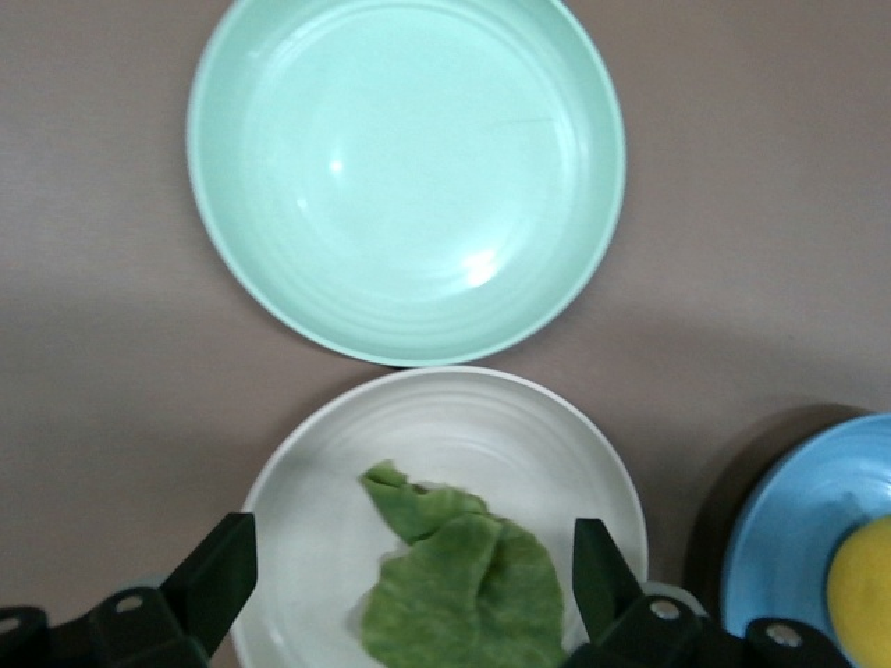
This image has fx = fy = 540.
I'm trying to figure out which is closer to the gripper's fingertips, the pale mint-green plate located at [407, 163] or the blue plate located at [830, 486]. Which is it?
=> pale mint-green plate
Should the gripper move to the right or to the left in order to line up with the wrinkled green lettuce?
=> right
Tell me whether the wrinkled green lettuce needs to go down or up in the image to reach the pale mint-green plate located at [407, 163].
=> up
